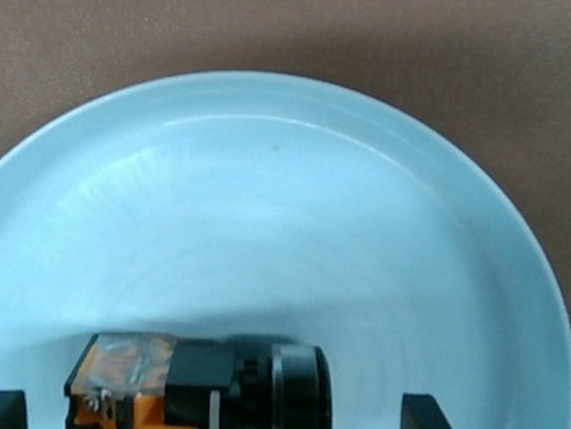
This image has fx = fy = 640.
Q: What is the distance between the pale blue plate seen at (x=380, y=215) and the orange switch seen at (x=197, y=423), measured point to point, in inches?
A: 2.8 in
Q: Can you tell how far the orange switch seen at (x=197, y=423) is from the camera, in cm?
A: 15.6 cm
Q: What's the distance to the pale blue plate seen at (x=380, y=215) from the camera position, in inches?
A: 6.9 in
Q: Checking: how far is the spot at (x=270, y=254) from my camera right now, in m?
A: 0.178 m
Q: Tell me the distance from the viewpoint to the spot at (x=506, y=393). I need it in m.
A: 0.186 m
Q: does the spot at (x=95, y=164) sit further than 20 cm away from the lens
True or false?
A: False
